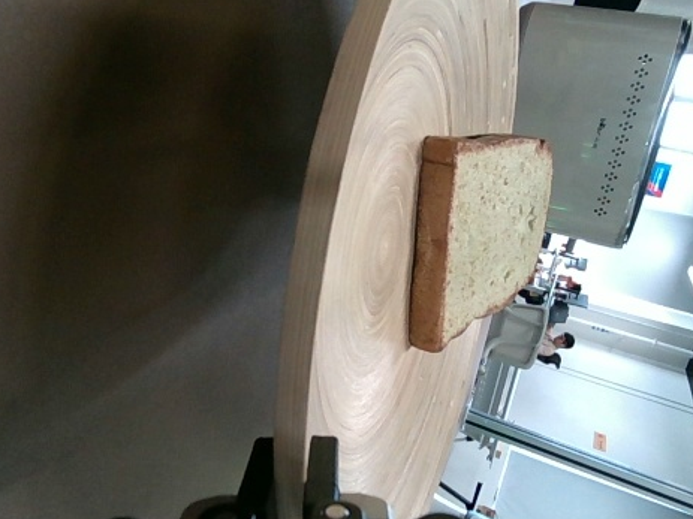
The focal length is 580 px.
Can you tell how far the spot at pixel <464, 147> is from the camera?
0.229 meters.
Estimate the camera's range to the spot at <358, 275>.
0.200 meters.
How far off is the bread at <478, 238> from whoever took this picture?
0.261 meters.
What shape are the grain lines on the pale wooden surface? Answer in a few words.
Curved, concentric rings
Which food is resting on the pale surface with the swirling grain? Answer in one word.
Bread
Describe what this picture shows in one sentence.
In a sideways view, a thick slice of bread sits on a round-edged wooden surface beside a silver-grey machine or case with small holes, with a bright room and a seated person in the background.
